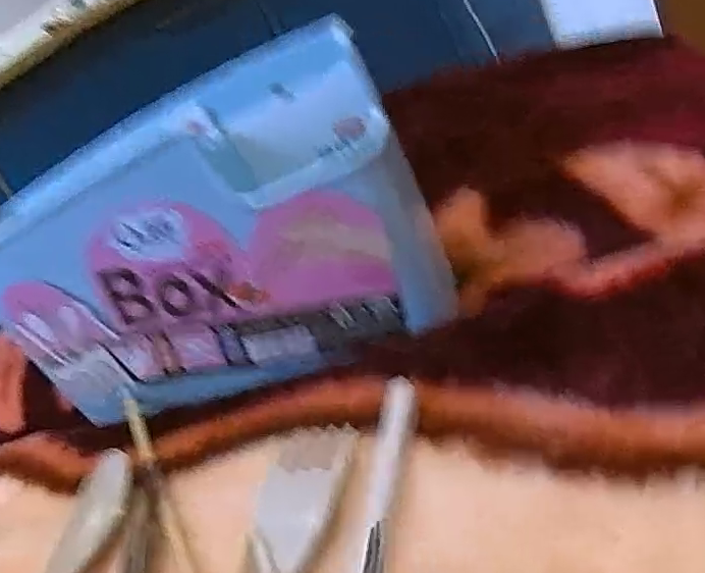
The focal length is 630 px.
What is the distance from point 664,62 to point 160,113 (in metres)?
0.304

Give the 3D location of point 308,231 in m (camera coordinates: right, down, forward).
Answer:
(-0.015, -0.019, 0.209)

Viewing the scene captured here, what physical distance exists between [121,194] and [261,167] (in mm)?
71

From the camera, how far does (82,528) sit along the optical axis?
202 millimetres

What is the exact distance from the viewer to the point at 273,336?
9.19 inches

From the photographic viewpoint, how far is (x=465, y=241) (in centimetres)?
27.0

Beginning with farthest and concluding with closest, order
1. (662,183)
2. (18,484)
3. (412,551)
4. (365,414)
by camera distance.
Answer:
(18,484) > (662,183) > (365,414) > (412,551)

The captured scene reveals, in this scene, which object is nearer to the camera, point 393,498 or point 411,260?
point 393,498

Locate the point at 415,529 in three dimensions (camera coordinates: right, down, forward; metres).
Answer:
(0.017, 0.063, 0.155)

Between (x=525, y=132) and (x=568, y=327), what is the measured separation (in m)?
0.175

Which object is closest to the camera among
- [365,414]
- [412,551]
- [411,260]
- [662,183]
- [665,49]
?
[412,551]

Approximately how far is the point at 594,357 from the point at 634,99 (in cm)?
21.0

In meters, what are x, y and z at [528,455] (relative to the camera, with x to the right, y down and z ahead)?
(0.048, 0.044, 0.159)

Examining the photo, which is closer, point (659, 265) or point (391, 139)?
point (659, 265)

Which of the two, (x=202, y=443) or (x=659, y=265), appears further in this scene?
(x=202, y=443)

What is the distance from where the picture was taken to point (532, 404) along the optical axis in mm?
173

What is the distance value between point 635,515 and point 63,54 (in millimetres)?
829

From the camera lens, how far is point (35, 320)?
24.4 cm

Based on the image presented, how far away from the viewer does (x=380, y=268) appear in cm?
21.8

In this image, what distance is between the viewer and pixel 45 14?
1.131 metres

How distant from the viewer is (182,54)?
0.842 metres

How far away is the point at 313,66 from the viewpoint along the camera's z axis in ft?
0.767

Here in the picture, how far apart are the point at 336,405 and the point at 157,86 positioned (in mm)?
745
